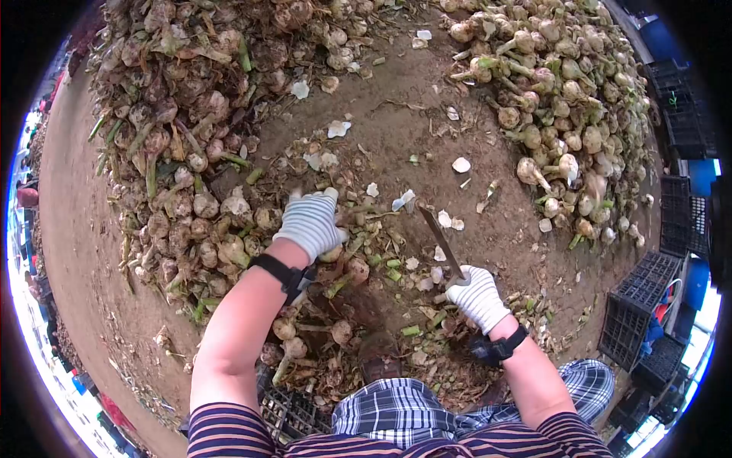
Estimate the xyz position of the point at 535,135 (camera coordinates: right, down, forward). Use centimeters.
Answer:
(37.0, -22.0, 38.7)

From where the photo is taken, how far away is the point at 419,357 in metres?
0.486

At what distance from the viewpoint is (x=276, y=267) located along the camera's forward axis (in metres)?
0.277

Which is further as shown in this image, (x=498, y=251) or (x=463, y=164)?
(x=498, y=251)

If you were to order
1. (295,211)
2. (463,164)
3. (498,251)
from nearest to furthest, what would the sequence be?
(295,211), (463,164), (498,251)

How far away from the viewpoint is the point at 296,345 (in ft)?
1.494

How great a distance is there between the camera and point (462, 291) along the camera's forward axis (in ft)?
1.071

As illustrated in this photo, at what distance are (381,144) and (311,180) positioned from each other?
150 millimetres

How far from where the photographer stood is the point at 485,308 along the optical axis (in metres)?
0.304

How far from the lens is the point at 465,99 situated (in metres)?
0.410

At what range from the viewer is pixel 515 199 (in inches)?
17.76

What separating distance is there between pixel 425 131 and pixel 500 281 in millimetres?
369

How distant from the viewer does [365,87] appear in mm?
410

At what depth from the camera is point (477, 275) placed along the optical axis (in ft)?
1.102

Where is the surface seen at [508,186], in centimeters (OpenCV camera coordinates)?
(30.9, -10.8, 44.6)

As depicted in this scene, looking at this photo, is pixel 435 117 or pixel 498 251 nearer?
pixel 435 117

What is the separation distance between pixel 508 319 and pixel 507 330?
1.7 cm

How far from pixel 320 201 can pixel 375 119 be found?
8.05 inches

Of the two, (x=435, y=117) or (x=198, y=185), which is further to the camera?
(x=435, y=117)

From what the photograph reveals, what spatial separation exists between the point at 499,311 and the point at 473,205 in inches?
9.03

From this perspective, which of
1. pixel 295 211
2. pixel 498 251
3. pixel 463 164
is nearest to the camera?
pixel 295 211

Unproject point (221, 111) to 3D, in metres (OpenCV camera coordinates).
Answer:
(-0.270, -0.227, 0.325)

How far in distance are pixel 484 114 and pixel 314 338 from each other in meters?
0.637
